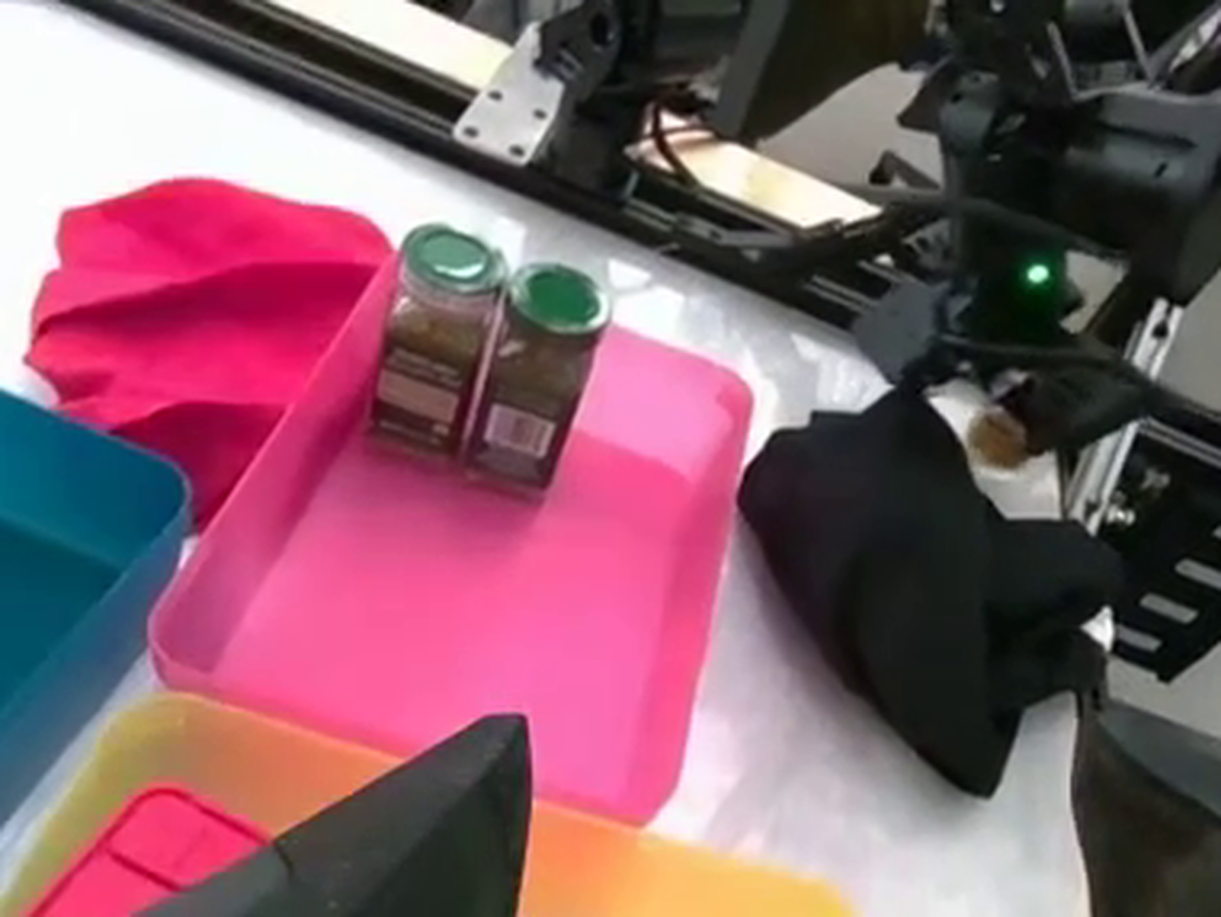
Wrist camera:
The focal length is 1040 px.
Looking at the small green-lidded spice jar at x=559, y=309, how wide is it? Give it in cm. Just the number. 4.2
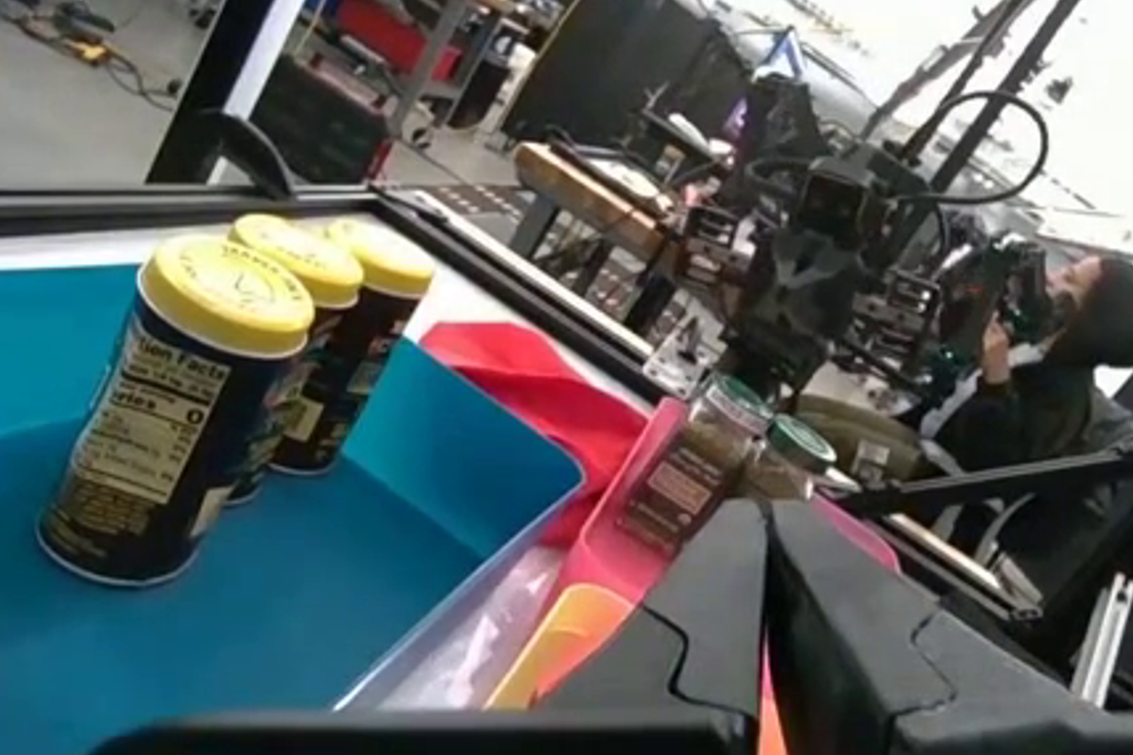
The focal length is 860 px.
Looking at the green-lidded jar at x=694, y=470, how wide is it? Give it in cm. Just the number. 4.7
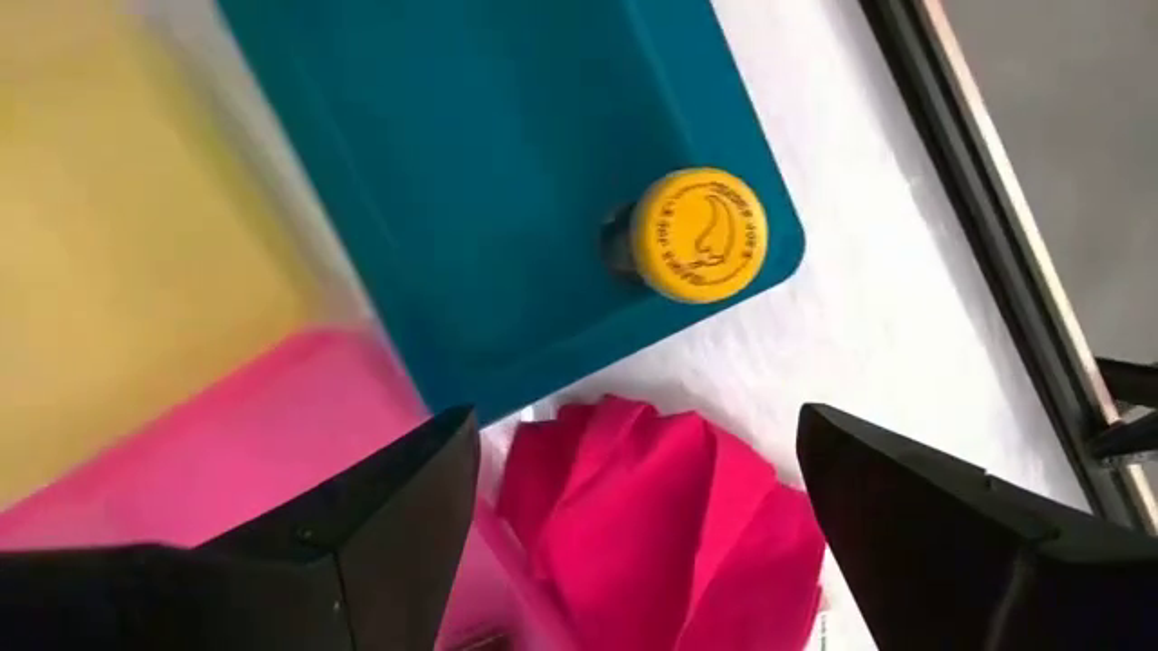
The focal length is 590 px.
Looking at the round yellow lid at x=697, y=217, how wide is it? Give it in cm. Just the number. 4.9
